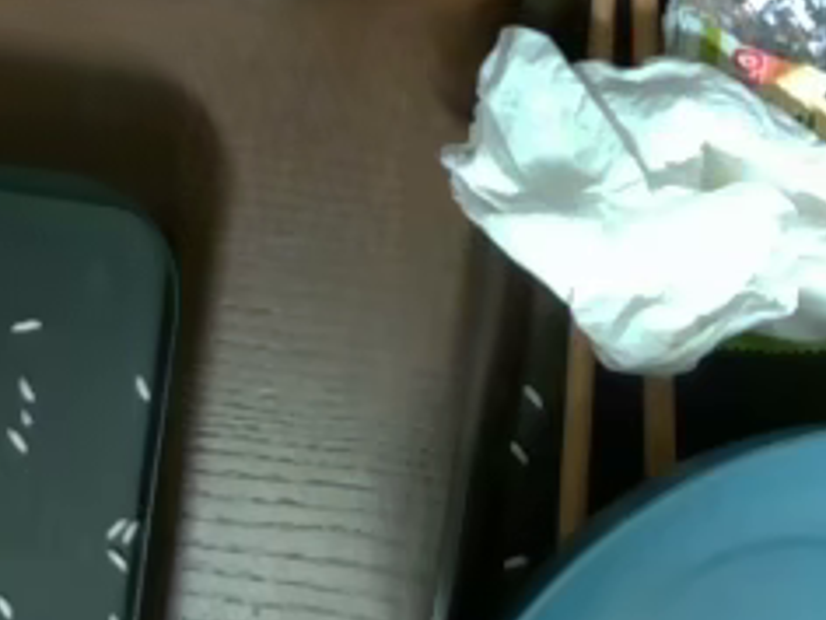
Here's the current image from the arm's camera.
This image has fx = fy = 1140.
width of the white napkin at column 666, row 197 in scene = 6 centimeters
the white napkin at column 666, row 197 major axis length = 10 centimeters
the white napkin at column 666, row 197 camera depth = 25 centimeters
